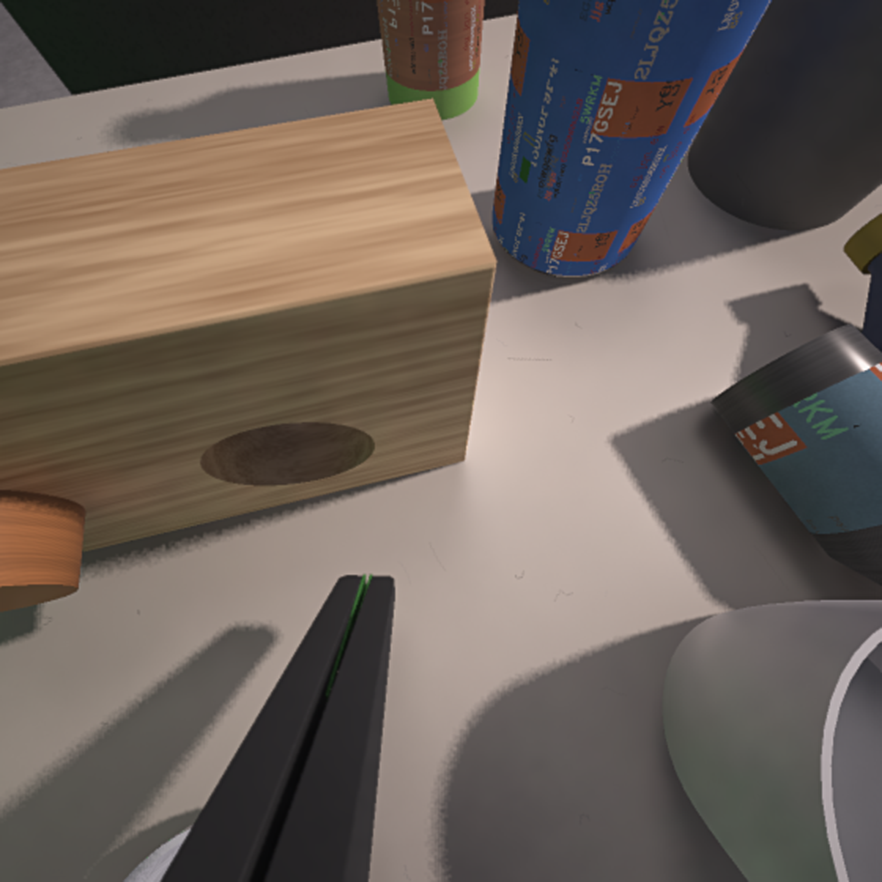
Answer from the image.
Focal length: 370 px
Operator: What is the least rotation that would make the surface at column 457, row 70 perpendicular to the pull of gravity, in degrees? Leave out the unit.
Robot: 90
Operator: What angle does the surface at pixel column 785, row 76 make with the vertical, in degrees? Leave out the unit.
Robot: 2
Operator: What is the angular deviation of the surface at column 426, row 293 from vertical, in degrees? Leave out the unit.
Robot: 0
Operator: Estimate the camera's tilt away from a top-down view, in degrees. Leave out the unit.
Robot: 21
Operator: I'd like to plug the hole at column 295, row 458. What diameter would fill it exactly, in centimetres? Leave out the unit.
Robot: 4.6
